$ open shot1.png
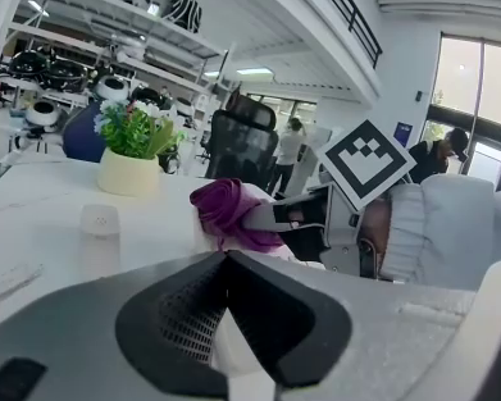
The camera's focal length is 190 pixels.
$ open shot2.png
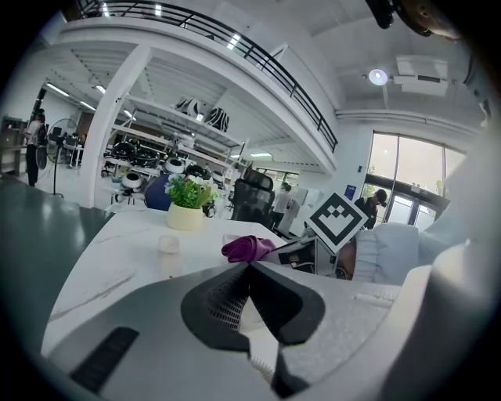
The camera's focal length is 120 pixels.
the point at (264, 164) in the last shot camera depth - 226.8 inches
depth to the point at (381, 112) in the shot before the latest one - 126.5 inches
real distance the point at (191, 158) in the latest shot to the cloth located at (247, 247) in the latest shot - 271.7 inches
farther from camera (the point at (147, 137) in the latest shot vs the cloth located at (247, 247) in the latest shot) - the point at (147, 137) in the latest shot
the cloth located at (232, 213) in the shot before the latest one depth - 9.0 inches
